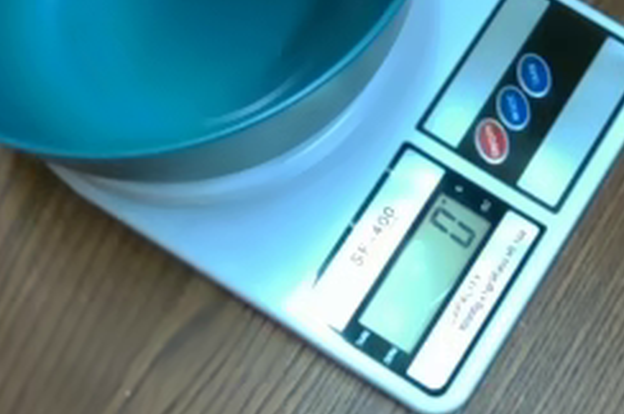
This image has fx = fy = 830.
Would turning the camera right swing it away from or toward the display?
Toward.
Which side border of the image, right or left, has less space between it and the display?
Right.
